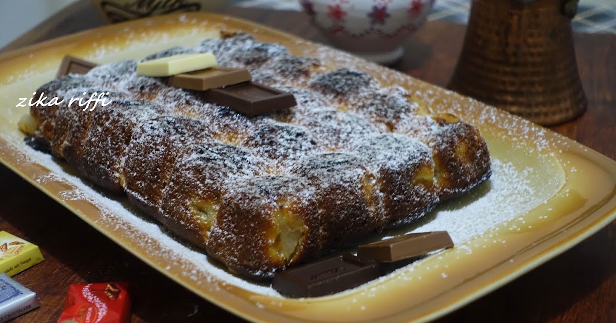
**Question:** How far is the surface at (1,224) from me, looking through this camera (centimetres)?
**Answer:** About 41.4 centimetres

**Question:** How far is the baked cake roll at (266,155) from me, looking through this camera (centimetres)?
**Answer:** About 39.6 centimetres

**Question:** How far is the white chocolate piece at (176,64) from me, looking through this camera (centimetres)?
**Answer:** About 45.2 centimetres

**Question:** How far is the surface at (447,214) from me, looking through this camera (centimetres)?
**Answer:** About 40.8 centimetres

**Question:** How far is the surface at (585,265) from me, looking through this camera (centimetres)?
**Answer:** About 38.6 centimetres

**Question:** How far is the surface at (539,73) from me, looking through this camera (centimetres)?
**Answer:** About 48.1 centimetres

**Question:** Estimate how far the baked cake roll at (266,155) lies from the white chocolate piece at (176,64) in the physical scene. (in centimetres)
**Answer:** About 8.2 centimetres

